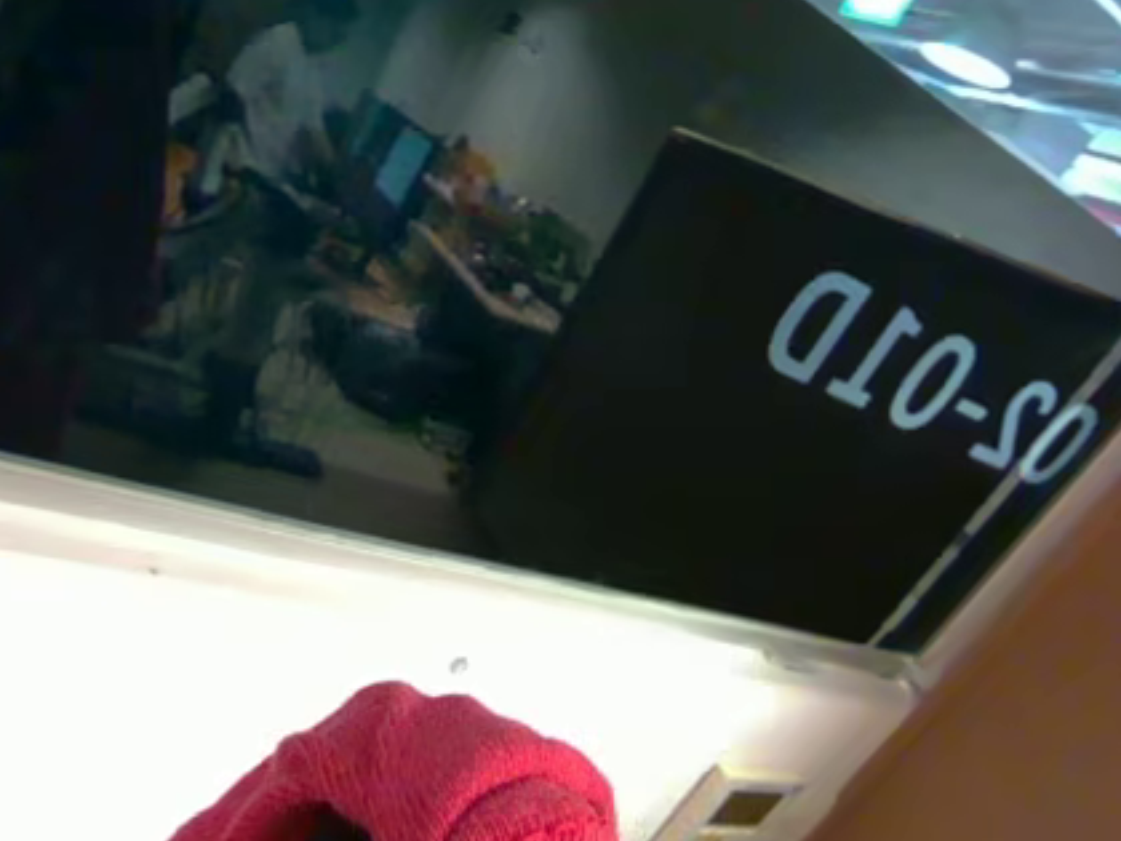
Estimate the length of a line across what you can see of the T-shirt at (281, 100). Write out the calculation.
Real span ≈ 4.2 cm
Opposite edges: (246, 112), (322, 88)
Span in pixels = √((322 - 246)² + (112 - 88)²) = 80 px
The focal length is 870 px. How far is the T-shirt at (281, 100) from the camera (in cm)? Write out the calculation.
Distance = focal length × real span / span in pixels = 870 × 4.2 / 80 = 45.7 cm
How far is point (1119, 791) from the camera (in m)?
0.72
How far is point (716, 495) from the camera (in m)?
0.68
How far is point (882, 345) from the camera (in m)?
0.65
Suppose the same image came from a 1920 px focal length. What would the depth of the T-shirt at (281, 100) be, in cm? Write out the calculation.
Distance = focal length × real span / span in pixels = 1920 × 4.2 / 80 = 100.8 cm
